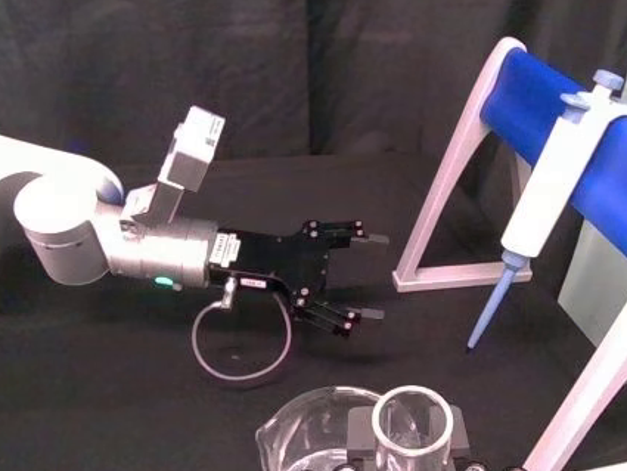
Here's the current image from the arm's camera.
Along the camera's viewing axis, the spot at (316, 143) is 37.3 inches out.
From where the picture was taken, the spot at (453, 98) is about 35.8 inches away.
The distance of the spot at (453, 98) from the spot at (86, 436) is about 27.7 inches.
From the look of it, the spot at (373, 208) is 31.5 inches from the camera.
From the viewpoint of this photo, the spot at (86, 436) is 18.9 inches away.
In camera coordinates, the spot at (208, 81) has a depth of 33.2 inches.
